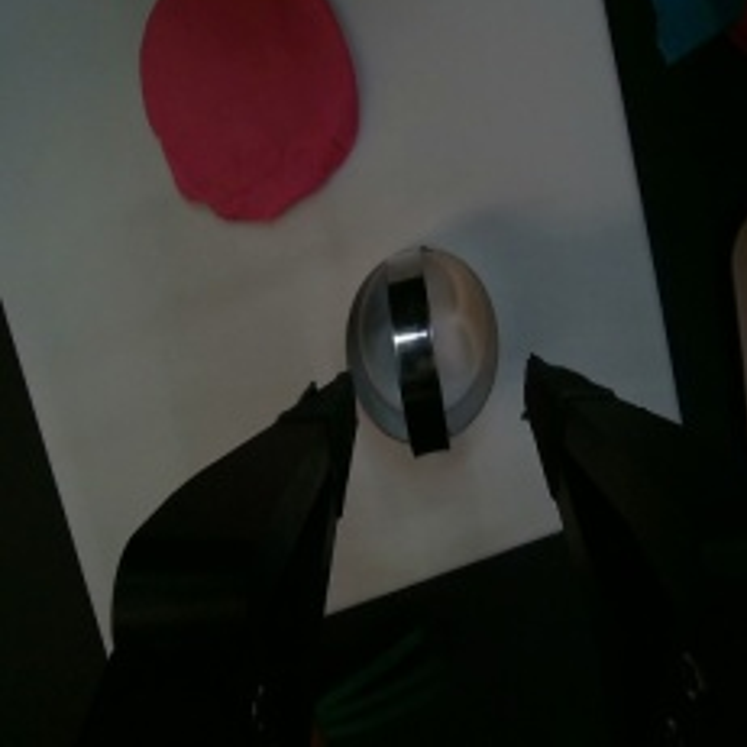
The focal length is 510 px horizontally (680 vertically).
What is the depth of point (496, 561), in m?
0.23
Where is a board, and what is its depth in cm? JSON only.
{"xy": [489, 114], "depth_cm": 20.4}
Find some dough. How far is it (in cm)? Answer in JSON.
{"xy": [247, 82], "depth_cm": 20.1}
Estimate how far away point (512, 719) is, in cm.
23.6
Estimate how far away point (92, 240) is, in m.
0.21
